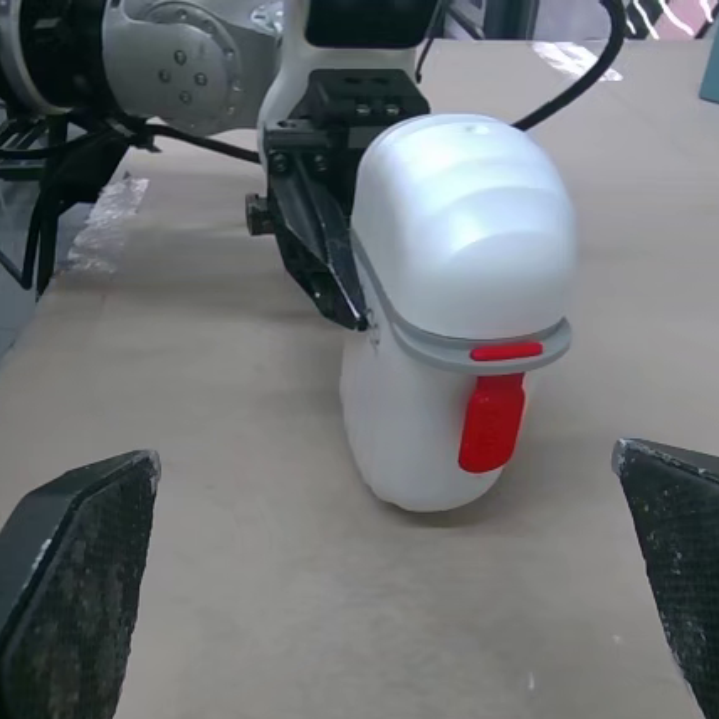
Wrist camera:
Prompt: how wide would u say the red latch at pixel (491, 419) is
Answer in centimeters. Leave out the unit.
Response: 1.4

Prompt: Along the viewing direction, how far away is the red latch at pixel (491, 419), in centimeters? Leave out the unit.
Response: 16.3

